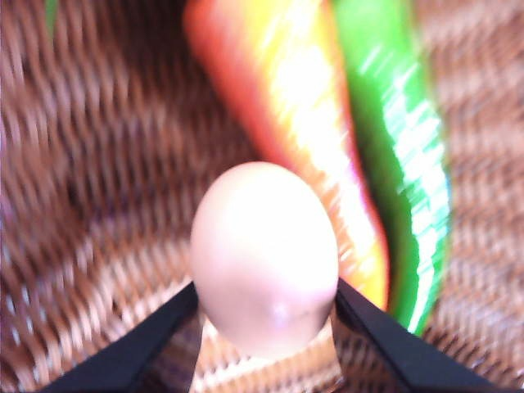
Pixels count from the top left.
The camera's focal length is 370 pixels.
depth from camera, the green pepper located at (395, 116) vs the egg: farther
Vertical direction in the photo, the red-orange pepper located at (270, 57) to the green pepper located at (395, 116): down.
Horizontal move in the image needed to bring the egg to the green pepper located at (395, 116): right.
